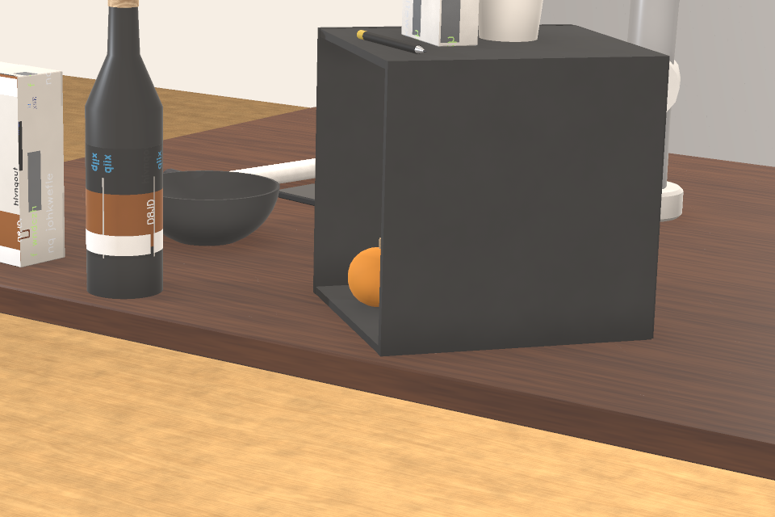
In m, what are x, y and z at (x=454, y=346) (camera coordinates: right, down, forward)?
(0.061, 0.080, 1.825)

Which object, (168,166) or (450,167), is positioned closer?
(450,167)

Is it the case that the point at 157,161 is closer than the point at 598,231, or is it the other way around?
the point at 598,231

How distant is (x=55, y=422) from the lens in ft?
13.002

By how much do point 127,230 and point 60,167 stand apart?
0.612 feet

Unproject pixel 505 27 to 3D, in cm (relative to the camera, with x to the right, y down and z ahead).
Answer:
(11.1, -21.7, 188.9)

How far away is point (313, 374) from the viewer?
182.7cm

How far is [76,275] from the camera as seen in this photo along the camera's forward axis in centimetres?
206.3

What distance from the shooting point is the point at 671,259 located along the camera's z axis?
2.198 m

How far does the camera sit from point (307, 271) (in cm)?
210.4

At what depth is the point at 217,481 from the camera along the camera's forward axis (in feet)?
12.005

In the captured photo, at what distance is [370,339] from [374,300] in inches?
3.60

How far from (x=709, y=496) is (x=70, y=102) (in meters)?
4.557

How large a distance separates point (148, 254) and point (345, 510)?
5.318ft

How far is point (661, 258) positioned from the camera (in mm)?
2201

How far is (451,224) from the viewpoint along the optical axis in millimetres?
1797

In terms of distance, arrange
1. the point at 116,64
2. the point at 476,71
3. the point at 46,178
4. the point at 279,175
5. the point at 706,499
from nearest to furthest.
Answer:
the point at 476,71 < the point at 116,64 < the point at 46,178 < the point at 279,175 < the point at 706,499
